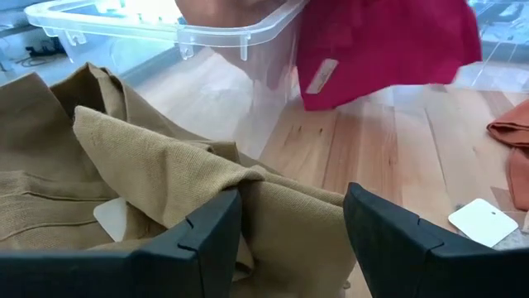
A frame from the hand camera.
Operator: Suppose you stand behind the camera facing the same way. Which shoulder, left or right, is the white tag at (482, 222) farther from?
Robot: left
Operator: If you cut the photo in half but wanted to keep the part of the tan towel at (126, 160), which half would you throw away, right or left?
Robot: right
Operator: If this image were split down the middle into two tiles, which tile would lack the white tag at (482, 222), left or right?
Robot: left
